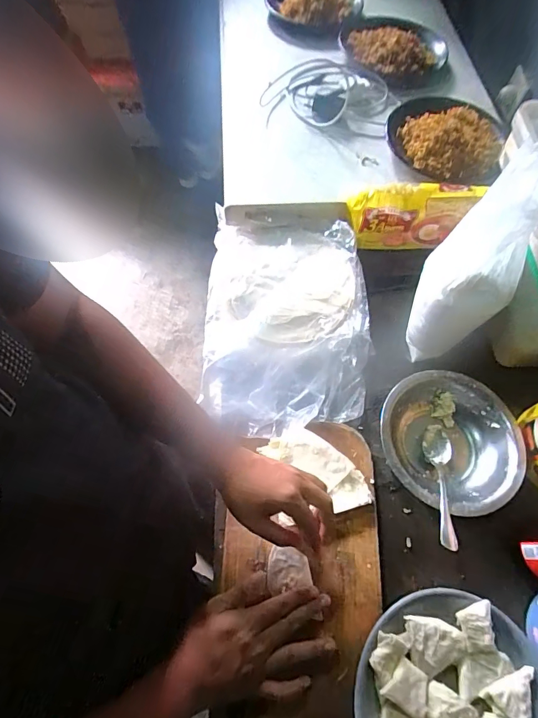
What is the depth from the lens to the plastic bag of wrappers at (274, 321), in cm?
61.8
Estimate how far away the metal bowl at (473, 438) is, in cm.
54.0
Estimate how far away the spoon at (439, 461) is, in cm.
50.9
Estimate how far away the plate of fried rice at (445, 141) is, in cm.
70.2
